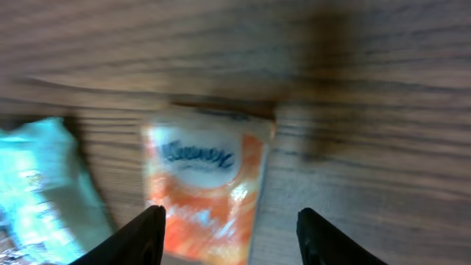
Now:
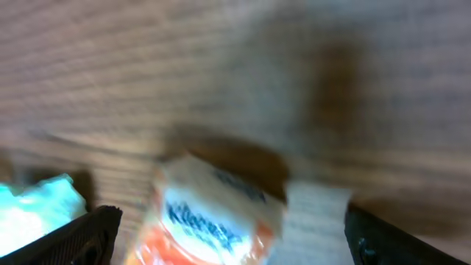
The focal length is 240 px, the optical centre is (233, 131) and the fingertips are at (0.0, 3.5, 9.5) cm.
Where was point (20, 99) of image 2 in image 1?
out of view
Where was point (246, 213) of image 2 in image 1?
[233, 131]
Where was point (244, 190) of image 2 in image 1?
[229, 115]
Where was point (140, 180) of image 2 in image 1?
[129, 117]
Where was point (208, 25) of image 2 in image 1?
out of view
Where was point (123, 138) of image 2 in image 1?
[108, 76]
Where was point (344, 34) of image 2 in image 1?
out of view
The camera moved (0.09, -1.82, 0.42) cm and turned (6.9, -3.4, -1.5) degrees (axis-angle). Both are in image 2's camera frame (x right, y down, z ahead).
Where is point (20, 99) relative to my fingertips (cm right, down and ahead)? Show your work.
Same point in image 1: out of view, so can't triangulate
Depth ≈ 13.1 cm
Right of the camera ≈ -11.8 cm
Down from the camera ≈ -1.8 cm
From the fingertips = (right, down, depth) - fingertips = (-11.8, -1.8, 13.1) - (0.0, 3.5, 9.5) = (-11.8, -5.3, 3.6) cm
Between the fingers? no
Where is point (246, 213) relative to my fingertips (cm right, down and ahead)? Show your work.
Same point in image 1: (233, 131)
Lens distortion: small
Without the rotation = (233, 131) rotated by (-6.9, 3.4, 1.5) degrees = (247, 160)
Parallax in y = 160 - 213 = -53 px
Pixels from centre = 160 - 131 = 29 px
Depth = (focal length * move down - pixels from centre * move ahead) / parallax = (240 * (-1.82) - 29 * 0.42) / (-53) = (-436.8 - 12.18) / (-53) = -448.98 / (-53) = 8.5 cm
Right of the camera = (x - centre x) * depth / focal length = (246 - 233) * 8.5 / 240 = 0.5 cm
Down from the camera = (y - centre y) * depth / focal length = (213 - 131) * 8.5 / 240 = 2.9 cm
From the fingertips = (right, down, depth) - fingertips = (0.5, 2.9, 8.5) - (0.0, 3.5, 9.5) = (0.5, -0.6, -1.0) cm
Between the fingers? yes
